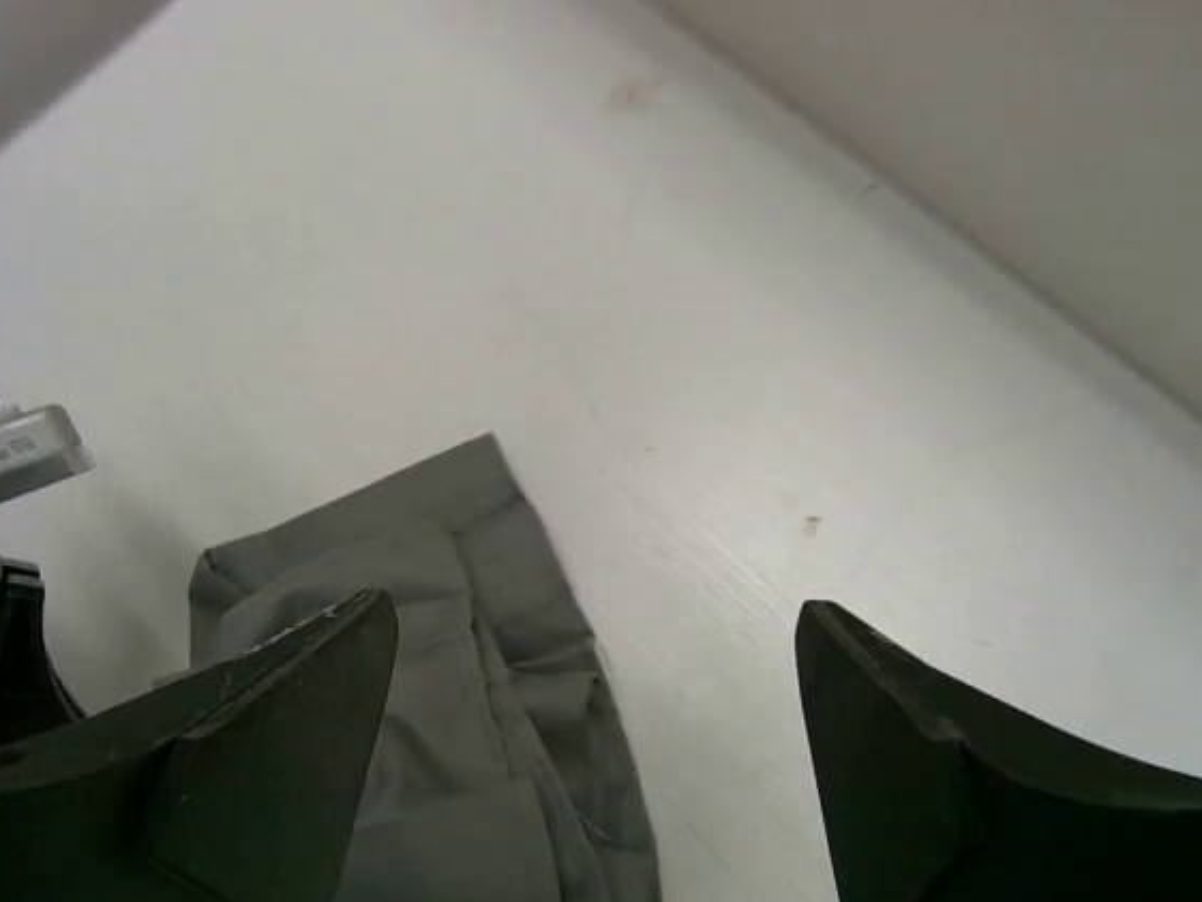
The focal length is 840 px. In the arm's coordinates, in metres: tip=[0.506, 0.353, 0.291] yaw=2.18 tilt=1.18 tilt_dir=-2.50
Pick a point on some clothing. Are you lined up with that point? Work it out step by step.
Clothing: at (502, 883)
Where the gripper would land if lowered vertically: (659, 716)
Gap right in the image: about -0.066 m
Gap up in the image: about -0.072 m
Image right, in the arm's axes = (cos(yaw), sin(yaw)) = (cos(2.18), sin(2.18)) = (-0.572, 0.820)
Image up, in the arm's axes = (-sin(yaw), cos(yaw)) = (-0.820, -0.572)
Move = gap right * image right + gap up * image up = -0.066 * (-0.572, 0.820) + (-0.072) * (-0.820, -0.572) = (0.097, -0.013) m
Goal = tip + move = (0.506, 0.353) + (0.097, -0.013) = (0.603, 0.340) m
Length of the move = sqrt(0.097^2 + (-0.013)^2) = 0.098 m
Lined up (within 0.02 m)? 0.098 >= 0.02, so no
